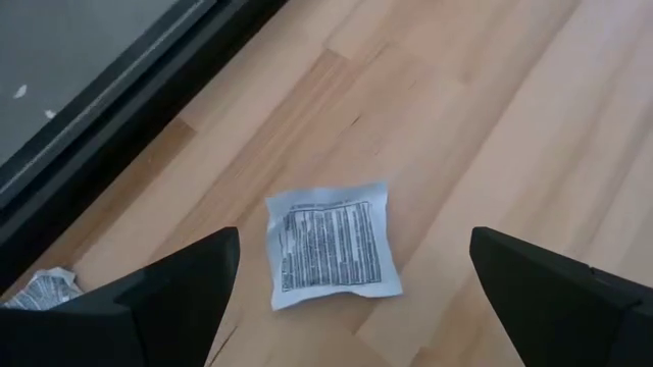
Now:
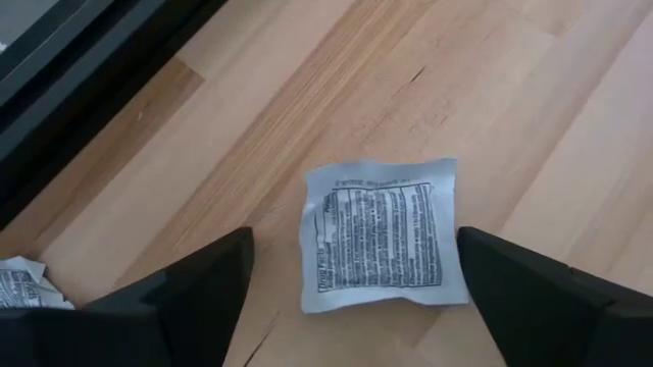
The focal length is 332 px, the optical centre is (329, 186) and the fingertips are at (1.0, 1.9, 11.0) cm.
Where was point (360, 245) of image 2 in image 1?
[314, 253]
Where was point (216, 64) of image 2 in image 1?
[207, 120]
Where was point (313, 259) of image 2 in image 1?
[279, 266]
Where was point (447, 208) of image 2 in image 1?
[380, 220]
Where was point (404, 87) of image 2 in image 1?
[347, 128]
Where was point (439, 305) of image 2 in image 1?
[378, 297]
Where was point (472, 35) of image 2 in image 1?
[400, 86]
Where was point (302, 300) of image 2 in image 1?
[272, 298]
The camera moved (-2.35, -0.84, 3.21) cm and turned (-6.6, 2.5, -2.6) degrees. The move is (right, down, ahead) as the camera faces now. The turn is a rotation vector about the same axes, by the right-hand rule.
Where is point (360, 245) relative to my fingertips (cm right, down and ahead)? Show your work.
Same point in image 1: (314, 253)
Lens distortion: small
Without the rotation = (314, 253) rotated by (6.6, -2.5, 2.6) degrees = (298, 213)
Disparity in x = 298 - 360 = -62 px
Pixels from centre = 298 - 329 = -31 px
Depth = (focal length * move right - pixels from centre * move ahead) / disparity = (332 * (-2.35) - (-31) * 3.21) / (-62) = (-780.2 - (-99.51)) / (-62) = -680.69 / (-62) = 11.0 cm
Right of the camera = (x - centre x) * depth / focal length = (360 - 329) * 11.0 / 332 = 1.0 cm
Down from the camera = (y - centre y) * depth / focal length = (245 - 186) * 11.0 / 332 = 2.0 cm
Offset = (right, down, depth) - fingertips = (1.0, 2.0, 11.0) - (1.0, 1.9, 11.0) = (0.0, 0.1, 0.0) cm
Between the fingers? yes
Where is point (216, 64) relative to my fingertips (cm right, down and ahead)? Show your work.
Same point in image 1: (207, 120)
Lens distortion: small
Without the rotation = (207, 120) rotated by (6.6, -2.5, 2.6) degrees = (190, 71)
Disparity in x = 190 - 216 = -26 px
Pixels from centre = 190 - 329 = -139 px
Depth = (focal length * move right - pixels from centre * move ahead) / disparity = (332 * (-2.35) - (-139) * 3.21) / (-26) = (-780.2 - (-446.19)) / (-26) = -334.01 / (-26) = 12.8 cm
Right of the camera = (x - centre x) * depth / focal length = (216 - 329) * 12.8 / 332 = -4.4 cm
Down from the camera = (y - centre y) * depth / focal length = (64 - 186) * 12.8 / 332 = -4.7 cm
Offset = (right, down, depth) - fingertips = (-4.4, -4.7, 12.8) - (1.0, 1.9, 11.0) = (-5.4, -6.6, 1.8) cm
Between the fingers? no
